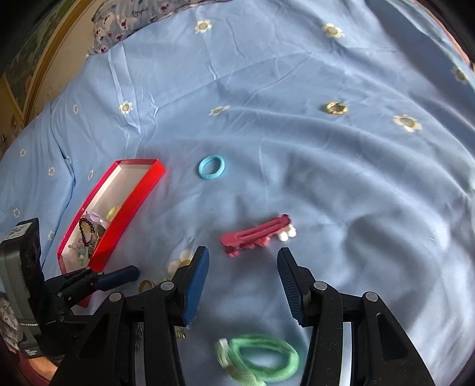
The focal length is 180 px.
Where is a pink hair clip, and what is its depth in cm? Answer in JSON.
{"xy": [255, 234], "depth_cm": 14.3}
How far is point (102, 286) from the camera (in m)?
0.14
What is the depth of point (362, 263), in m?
0.10
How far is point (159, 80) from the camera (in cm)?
39.1
